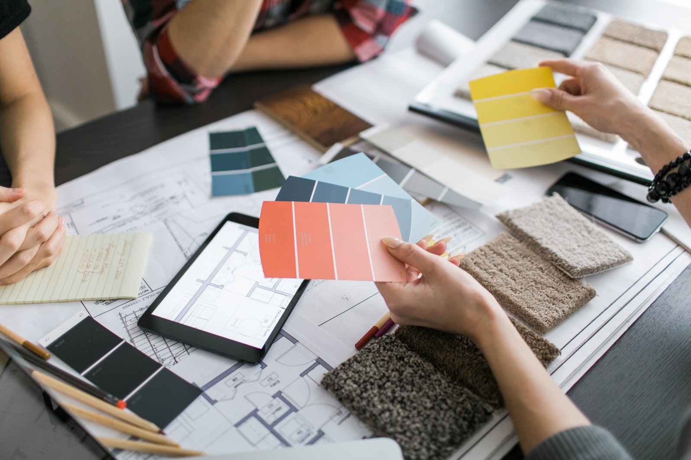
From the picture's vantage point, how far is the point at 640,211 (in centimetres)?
84

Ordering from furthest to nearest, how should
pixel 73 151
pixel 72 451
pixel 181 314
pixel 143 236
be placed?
pixel 73 151 > pixel 143 236 > pixel 181 314 > pixel 72 451

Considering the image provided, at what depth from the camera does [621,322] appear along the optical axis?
67cm

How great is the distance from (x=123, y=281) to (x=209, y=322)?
17 cm

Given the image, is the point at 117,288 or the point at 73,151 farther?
the point at 73,151

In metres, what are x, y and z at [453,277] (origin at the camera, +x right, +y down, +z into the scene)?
(0.14, 0.06, 0.60)

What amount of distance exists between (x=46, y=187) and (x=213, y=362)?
471 millimetres

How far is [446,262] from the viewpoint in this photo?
2.03ft

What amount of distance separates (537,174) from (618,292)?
30 cm

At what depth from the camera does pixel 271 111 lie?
3.37 ft

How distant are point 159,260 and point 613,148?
860 mm

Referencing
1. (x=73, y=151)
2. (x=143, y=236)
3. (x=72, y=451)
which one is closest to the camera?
(x=72, y=451)

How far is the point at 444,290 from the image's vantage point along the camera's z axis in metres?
0.59

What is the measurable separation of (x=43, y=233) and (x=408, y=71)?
3.05ft

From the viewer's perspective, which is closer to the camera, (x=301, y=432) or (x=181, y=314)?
(x=301, y=432)

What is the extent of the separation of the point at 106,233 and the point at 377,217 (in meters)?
0.46

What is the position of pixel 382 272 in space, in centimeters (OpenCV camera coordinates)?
(5, 6, 60)

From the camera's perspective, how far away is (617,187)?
90 centimetres

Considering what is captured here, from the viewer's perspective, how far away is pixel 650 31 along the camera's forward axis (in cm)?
112

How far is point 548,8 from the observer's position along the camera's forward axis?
1.21m

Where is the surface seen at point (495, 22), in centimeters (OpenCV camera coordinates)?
(46, -63, 139)

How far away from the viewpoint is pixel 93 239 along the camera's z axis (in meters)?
0.75

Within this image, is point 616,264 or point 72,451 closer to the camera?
point 72,451
